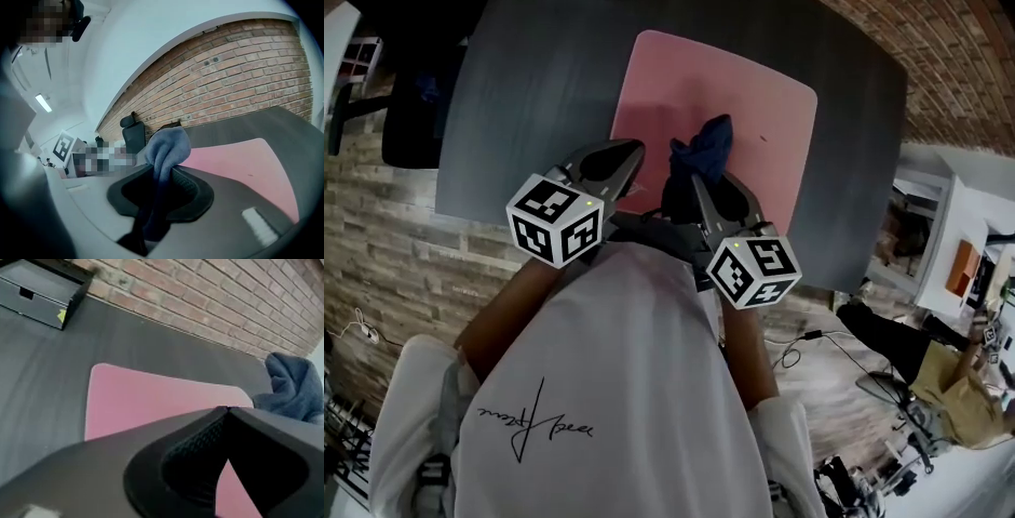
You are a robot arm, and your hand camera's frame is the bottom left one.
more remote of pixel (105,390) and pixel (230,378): Pixel (230,378).
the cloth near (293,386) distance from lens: 0.129 m.
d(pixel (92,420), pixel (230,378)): 0.469 m.
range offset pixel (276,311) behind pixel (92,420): 0.452 m.
